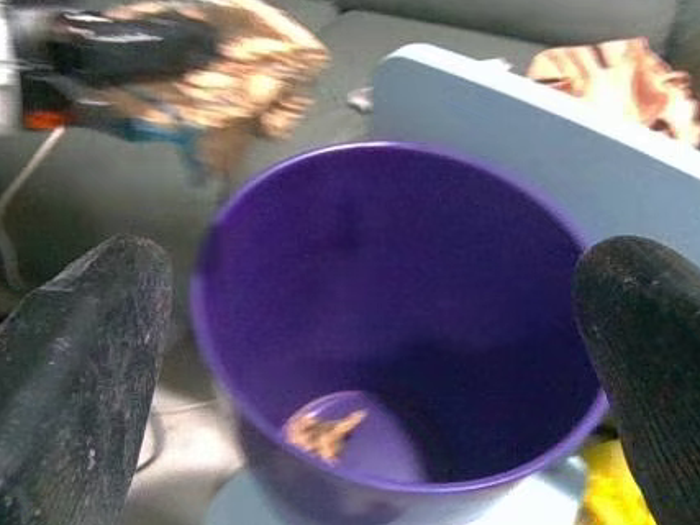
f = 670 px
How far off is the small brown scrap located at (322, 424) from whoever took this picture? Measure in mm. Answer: The camera is 654 millimetres from the small brown scrap located at (322, 424).
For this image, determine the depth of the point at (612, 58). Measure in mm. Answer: It's roughly 882 millimetres from the lens.
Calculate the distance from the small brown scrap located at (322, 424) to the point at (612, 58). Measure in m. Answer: Looks like 0.616 metres.
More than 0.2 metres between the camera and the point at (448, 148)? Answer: Yep
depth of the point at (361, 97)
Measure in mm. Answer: It's roughly 806 millimetres from the lens.
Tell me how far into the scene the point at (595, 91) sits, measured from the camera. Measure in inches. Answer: Depth: 32.9 inches.
